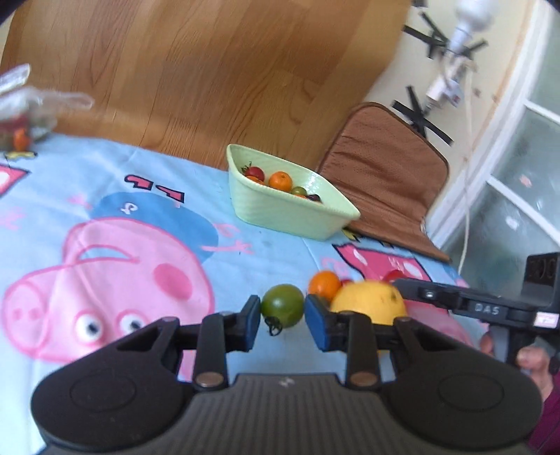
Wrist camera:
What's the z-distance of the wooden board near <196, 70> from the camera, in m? 0.342 meters or so.
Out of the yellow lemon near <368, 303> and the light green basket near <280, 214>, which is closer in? the yellow lemon
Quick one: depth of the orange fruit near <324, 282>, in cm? Approximately 22.5 centimeters.
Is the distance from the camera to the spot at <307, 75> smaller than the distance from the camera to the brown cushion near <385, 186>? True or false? true
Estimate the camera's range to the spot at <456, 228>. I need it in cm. 63.8 centimeters from the camera.
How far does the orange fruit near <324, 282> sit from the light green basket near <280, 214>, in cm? roughly 10.4 centimeters
